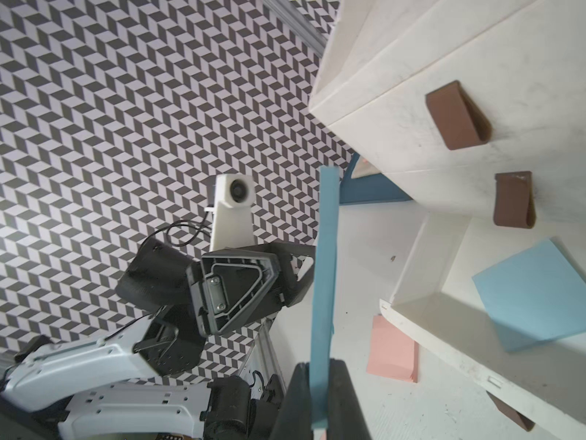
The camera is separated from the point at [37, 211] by 0.513 m.
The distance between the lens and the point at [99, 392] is 0.361 m.
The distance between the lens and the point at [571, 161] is 0.121 m.
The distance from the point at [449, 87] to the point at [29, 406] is 0.522 m.
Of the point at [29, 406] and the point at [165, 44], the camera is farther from the point at [165, 44].
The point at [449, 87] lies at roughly 0.119 m from the camera.
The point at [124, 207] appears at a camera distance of 0.557 m.
